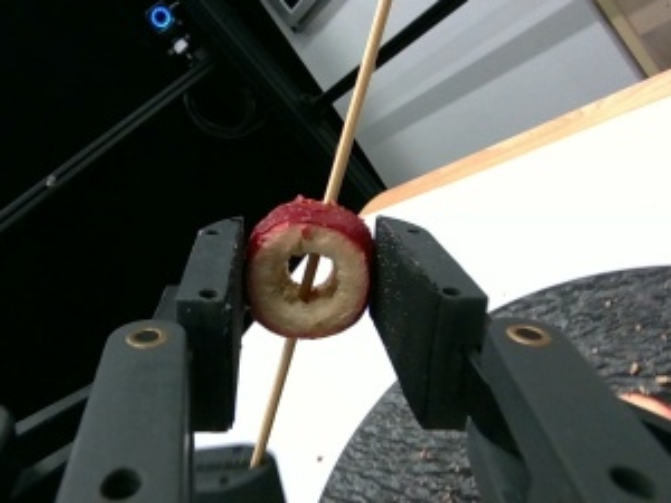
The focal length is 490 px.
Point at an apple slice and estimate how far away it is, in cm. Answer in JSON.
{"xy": [307, 229], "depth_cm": 10.3}
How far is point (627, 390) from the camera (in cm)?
17.1
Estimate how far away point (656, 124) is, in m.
0.304
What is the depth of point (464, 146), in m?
1.697
